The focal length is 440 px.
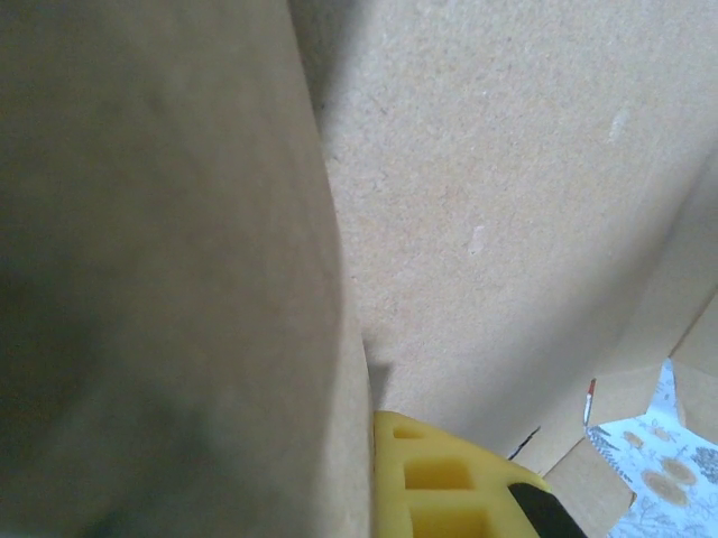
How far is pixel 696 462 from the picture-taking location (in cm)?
36.1

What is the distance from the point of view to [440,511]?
0.195 feet

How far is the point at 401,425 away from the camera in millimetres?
84

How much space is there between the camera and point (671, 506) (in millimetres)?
420

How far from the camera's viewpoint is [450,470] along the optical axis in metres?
0.072

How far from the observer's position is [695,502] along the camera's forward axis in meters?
0.391

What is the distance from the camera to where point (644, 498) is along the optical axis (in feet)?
1.465

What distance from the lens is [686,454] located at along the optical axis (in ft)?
1.200

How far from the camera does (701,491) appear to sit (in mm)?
376
